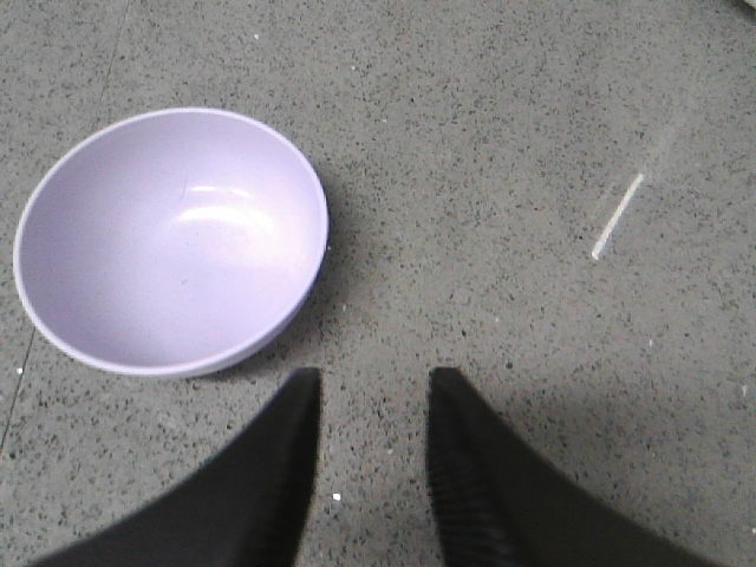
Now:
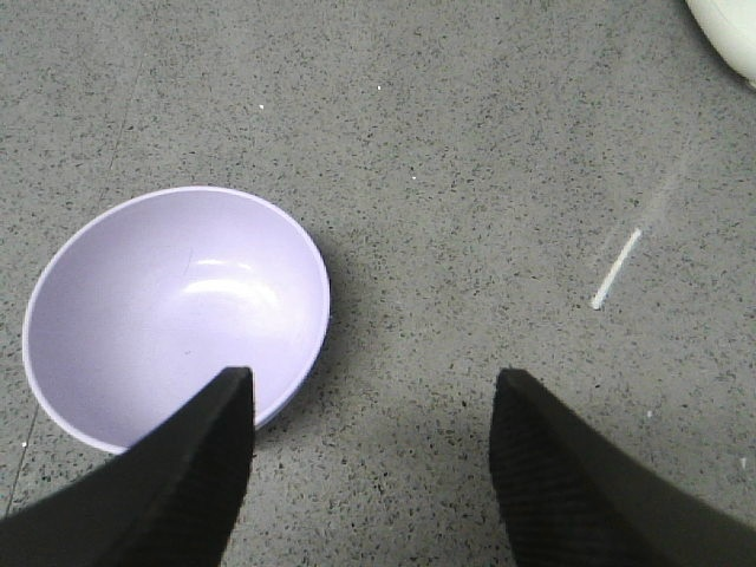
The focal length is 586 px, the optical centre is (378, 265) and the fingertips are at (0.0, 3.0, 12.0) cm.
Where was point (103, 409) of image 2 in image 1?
[99, 333]
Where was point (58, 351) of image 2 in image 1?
[51, 275]
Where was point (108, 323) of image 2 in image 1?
[101, 250]
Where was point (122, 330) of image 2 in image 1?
[116, 257]
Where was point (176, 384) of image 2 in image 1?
[174, 312]
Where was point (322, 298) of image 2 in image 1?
[320, 229]
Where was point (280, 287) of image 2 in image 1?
[278, 216]
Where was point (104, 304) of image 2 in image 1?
[97, 230]
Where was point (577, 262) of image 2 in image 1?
[580, 194]
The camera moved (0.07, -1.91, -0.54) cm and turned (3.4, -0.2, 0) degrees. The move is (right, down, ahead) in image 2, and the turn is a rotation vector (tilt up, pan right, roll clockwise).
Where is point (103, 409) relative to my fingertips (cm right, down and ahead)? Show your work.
In image 1: (99, 333)
Lens distortion: small
Without the rotation = (99, 333) rotated by (-3.4, 0.2, 0) degrees = (99, 368)
Shift in y = 368 − 409 = -41 px
Pixels from centre = 368 − 265 = 103 px
Depth = (focal length × move down − pixels from centre × move ahead) ÷ shift = (586 × (-1.91) − 103 × (-0.54)) ÷ (-41) = (-1119.26 − (-55.62)) ÷ (-41) = -1063.64 ÷ (-41) = 25.9 cm
Right of the camera ≈ -12.0 cm
Down from the camera ≈ 6.3 cm
Offset = (right, down, depth) − fingertips = (-12.0, 6.3, 25.9) − (0.0, 3.0, 12.0) = (-12.0, 3.3, 13.9) cm
Between the fingers? no
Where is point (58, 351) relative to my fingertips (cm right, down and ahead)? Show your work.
In image 1: (51, 275)
Lens distortion: small
Without the rotation = (51, 275) rotated by (-3.4, 0.2, 0) degrees = (53, 310)
Shift in y = 310 − 351 = -41 px
Pixels from centre = 310 − 265 = 45 px
Depth = (focal length × move down − pixels from centre × move ahead) ÷ shift = (586 × (-1.91) − 45 × (-0.54)) ÷ (-41) = (-1119.26 − (-24.3)) ÷ (-41) = -1094.96 ÷ (-41) = 26.7 cm
Right of the camera = (x − centre x) × depth ÷ focal length = (58 − 378) × 26.7 ÷ 586 = -14.6 cm
Down from the camera = (y − centre y) × depth ÷ focal length = (351 − 265) × 26.7 ÷ 586 = 3.9 cm
Offset = (right, down, depth) − fingertips = (-14.6, 3.9, 26.7) − (0.0, 3.0, 12.0) = (-14.6, 0.9, 14.7) cm
Between the fingers? no
